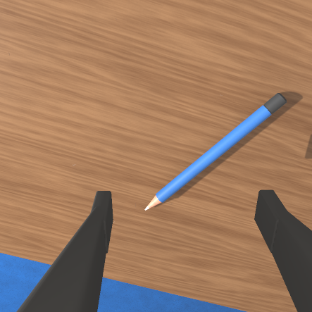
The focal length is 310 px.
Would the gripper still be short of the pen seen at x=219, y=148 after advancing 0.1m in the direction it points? No
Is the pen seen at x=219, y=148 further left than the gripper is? No
